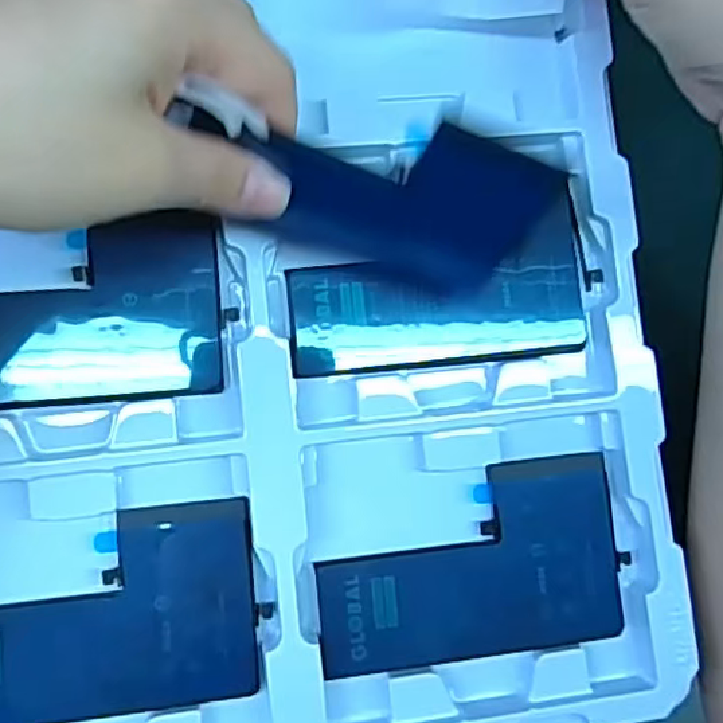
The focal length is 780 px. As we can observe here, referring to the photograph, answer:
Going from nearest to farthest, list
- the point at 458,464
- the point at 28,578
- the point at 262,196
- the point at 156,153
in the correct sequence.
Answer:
the point at 156,153 < the point at 262,196 < the point at 28,578 < the point at 458,464

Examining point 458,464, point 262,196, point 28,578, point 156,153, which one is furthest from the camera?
point 458,464

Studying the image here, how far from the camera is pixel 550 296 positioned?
0.967ft

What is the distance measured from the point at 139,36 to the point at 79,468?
0.149 metres

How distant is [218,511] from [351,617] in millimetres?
59

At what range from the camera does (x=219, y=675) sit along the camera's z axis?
0.268m

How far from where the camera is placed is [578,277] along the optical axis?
29.8 cm

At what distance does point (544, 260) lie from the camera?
0.965 ft

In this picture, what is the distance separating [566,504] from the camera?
29.2cm

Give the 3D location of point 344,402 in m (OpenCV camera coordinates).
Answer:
(-0.006, 0.014, 0.279)

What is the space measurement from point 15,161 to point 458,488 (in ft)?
0.618

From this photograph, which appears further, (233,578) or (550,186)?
(233,578)

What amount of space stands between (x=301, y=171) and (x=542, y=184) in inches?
2.90

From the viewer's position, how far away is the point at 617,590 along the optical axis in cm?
29.6

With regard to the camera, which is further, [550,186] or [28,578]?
[28,578]

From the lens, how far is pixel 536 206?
239mm

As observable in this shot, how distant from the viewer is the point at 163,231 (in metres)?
0.268

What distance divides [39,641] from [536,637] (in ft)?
0.557

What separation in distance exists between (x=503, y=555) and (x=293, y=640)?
7.9cm

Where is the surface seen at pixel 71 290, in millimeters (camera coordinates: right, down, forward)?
(-100, -24, 264)

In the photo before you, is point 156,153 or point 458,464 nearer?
point 156,153

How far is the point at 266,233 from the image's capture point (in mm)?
270

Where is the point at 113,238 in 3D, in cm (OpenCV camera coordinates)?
(-8.6, -4.3, 26.5)
